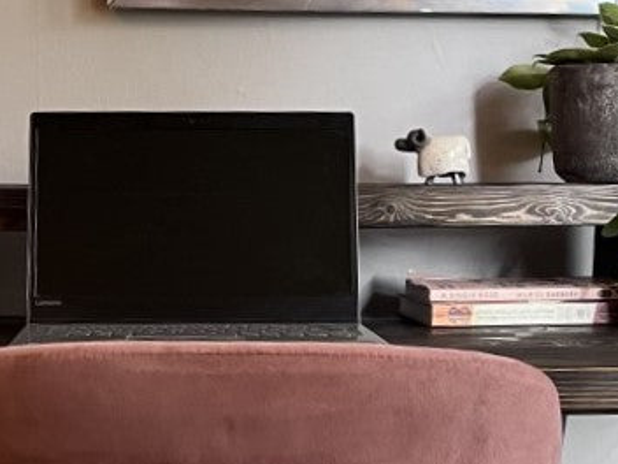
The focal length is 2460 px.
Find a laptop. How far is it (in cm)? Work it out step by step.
Pixel: (192, 227)
Edges: (30, 227), (353, 227)
Size in the image = 353 - 30 = 323 px
Actual size ~ 30.2 cm
Depth = focal length * actual size / size in the image = 2460 * 30.2 / 323 = 230.0 cm
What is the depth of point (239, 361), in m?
1.75
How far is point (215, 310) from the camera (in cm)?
228.0
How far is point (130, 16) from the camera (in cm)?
247.2
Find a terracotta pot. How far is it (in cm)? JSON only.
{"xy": [613, 120], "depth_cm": 235.6}
